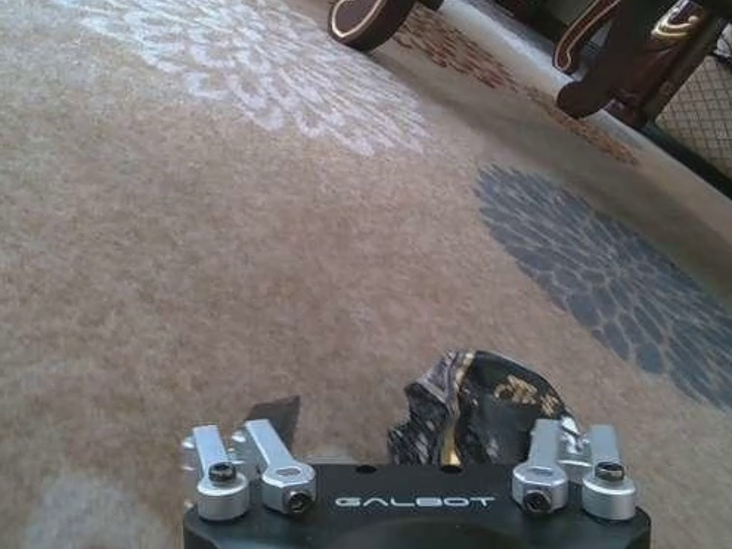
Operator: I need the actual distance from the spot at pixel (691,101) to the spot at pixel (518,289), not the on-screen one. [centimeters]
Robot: 130.9 centimeters
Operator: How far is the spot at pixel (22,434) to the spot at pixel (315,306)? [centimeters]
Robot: 15.8 centimeters
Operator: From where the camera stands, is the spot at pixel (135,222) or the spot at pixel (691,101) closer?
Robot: the spot at pixel (135,222)
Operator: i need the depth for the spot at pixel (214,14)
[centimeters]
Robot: 62.3 centimeters
